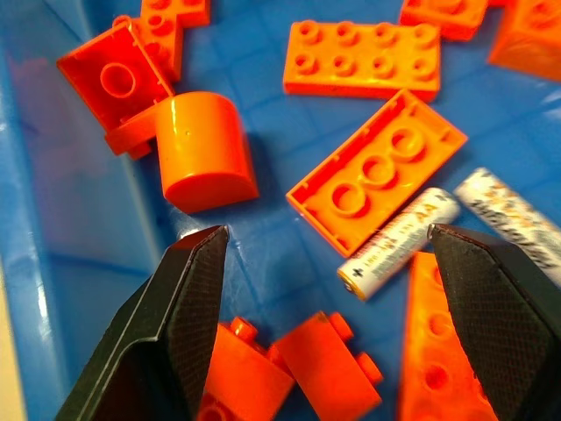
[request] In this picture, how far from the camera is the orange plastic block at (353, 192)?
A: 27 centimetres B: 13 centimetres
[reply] B
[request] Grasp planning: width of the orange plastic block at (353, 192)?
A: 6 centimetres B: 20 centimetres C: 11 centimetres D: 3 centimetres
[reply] D
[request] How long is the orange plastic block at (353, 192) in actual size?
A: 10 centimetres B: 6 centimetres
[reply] B
